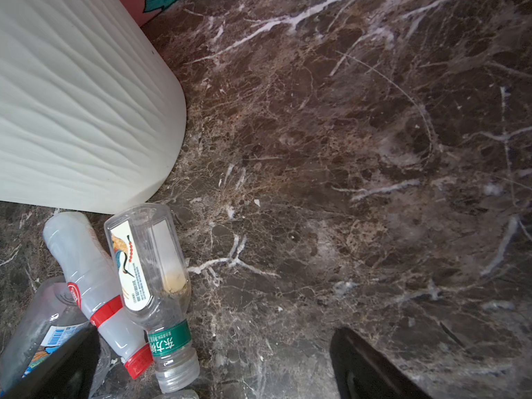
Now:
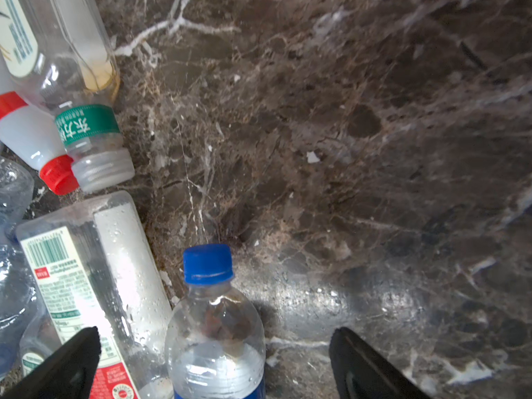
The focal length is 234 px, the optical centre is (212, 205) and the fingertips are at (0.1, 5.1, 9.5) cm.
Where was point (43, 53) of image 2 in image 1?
[152, 299]
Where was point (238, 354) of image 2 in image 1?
out of view
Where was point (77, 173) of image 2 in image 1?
[160, 379]
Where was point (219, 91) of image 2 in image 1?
[267, 315]
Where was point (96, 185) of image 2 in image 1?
[174, 389]
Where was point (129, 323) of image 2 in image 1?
out of view
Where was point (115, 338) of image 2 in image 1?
out of view
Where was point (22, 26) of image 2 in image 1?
[141, 283]
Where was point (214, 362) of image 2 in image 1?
out of view
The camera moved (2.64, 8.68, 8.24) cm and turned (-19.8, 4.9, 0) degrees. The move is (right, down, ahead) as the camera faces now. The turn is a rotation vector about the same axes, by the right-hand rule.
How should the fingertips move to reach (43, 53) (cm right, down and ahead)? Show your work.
Same point in image 1: (152, 299)
Lens distortion: small, but non-square pixels can throw off triangulation
Depth ≈ 13.6 cm
Right of the camera ≈ -9.9 cm
Down from the camera ≈ -8.3 cm
From the fingertips = (right, down, depth) - fingertips = (-9.9, -8.3, 13.6) - (0.1, 5.1, 9.5) = (-10.0, -13.4, 4.1) cm
Between the fingers? no
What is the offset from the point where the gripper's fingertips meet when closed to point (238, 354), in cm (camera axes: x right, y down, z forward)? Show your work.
Same point in image 1: out of view, so can't triangulate
Depth ≈ 12.8 cm
Right of the camera ≈ 1.4 cm
Down from the camera ≈ 7.6 cm
From the fingertips = (right, down, depth) - fingertips = (1.4, 7.6, 12.8) - (0.1, 5.1, 9.5) = (1.3, 2.5, 3.3) cm
Between the fingers? no
